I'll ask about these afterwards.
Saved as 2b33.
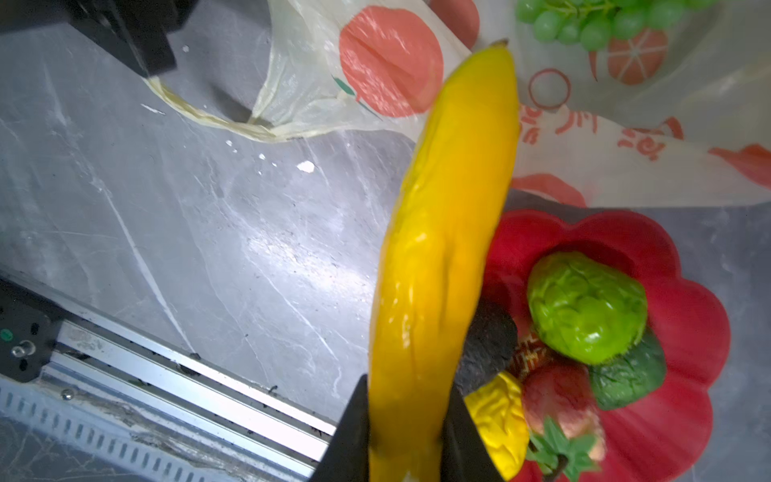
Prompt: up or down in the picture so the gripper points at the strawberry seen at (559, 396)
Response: Down, toward the strawberry seen at (559, 396).

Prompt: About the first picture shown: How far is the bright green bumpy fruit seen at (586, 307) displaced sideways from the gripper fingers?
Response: Close to 0.116 meters right.

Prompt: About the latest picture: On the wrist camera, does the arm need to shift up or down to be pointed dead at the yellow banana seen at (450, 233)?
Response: Looks like up.

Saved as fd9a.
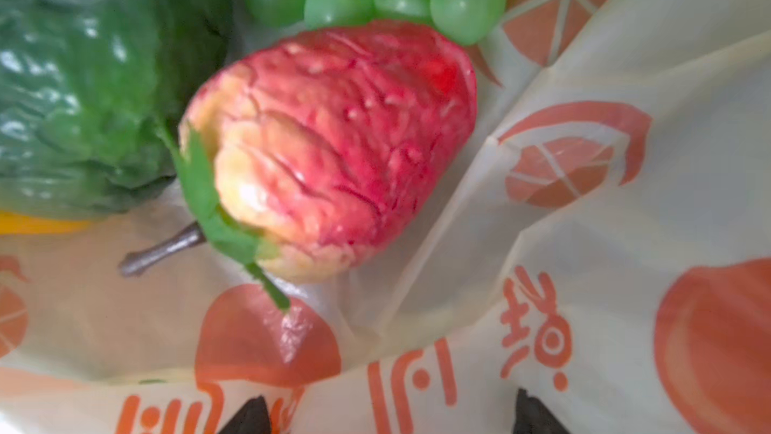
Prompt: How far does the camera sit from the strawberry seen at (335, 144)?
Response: The camera is 0.067 meters from the strawberry seen at (335, 144).

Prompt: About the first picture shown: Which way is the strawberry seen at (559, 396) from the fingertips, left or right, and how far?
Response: Probably 0.098 meters right.

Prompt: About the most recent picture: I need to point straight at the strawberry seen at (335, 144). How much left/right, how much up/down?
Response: 0.009 meters left and 0.067 meters up.

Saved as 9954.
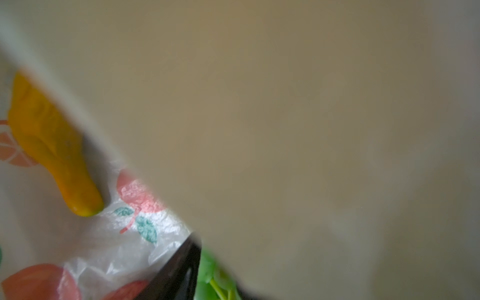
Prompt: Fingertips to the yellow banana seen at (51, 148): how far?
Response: 0.121 meters in a straight line.

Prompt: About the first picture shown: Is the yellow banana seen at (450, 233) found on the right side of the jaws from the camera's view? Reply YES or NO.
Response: YES

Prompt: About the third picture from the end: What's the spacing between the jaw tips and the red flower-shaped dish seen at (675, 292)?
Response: I estimate 0.222 meters.

